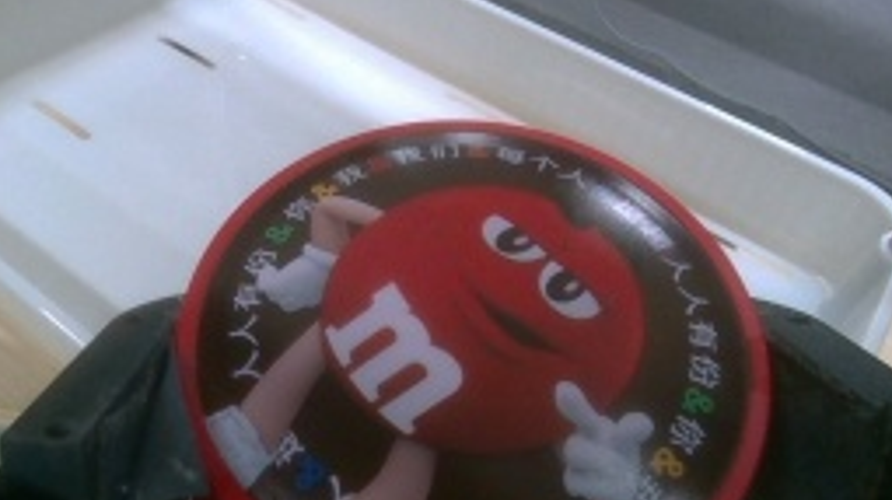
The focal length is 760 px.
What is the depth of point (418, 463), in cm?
7.4
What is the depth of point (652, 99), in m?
0.268
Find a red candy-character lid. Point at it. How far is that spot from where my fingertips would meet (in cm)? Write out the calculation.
Where the fingertips would meet: pixel (446, 333), depth: about 11.2 cm
Red candy-character lid: pixel (477, 396), depth: about 7.7 cm
Ahead = object depth - fingertip depth = 7.7 - 11.2 = -3.5 cm
Right of the fingertips: about 0.0 cm
Down from the fingertips: about 0.4 cm
Straight-line distance = sqrt(ahead^2 + right^2 + down^2) = sqrt((-3.5)^2 + 0.0^2 + 0.4^2) = 3.5 cm
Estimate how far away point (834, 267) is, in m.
0.255
